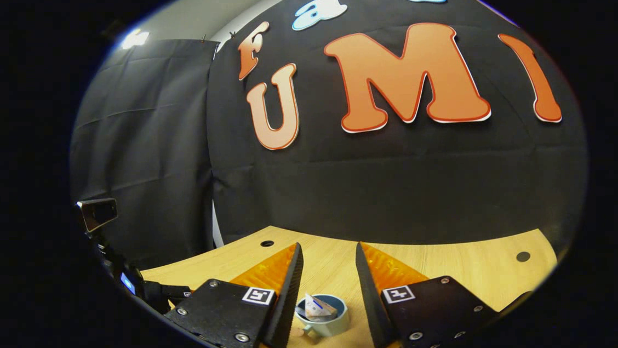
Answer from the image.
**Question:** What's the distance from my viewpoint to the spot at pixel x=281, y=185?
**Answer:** 661 mm.

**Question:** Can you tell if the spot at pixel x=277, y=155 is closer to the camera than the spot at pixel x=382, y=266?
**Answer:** No.

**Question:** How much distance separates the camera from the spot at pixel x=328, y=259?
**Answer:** 470 mm.

